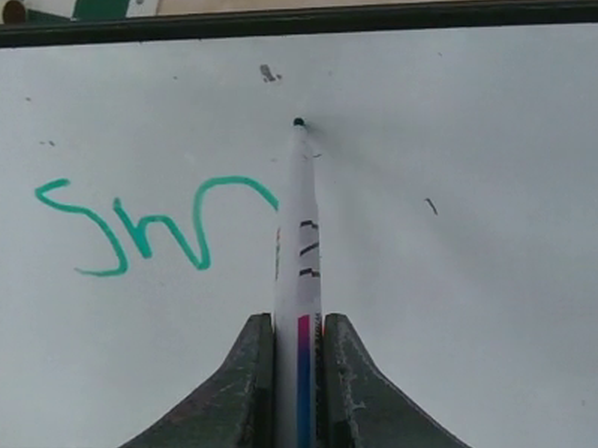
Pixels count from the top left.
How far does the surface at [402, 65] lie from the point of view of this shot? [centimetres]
~16.7 centimetres

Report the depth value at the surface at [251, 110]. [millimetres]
~183 millimetres

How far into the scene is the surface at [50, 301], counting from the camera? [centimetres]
~25.2 centimetres

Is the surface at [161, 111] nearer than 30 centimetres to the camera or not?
yes

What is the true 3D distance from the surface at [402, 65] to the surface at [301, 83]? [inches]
~1.1 inches

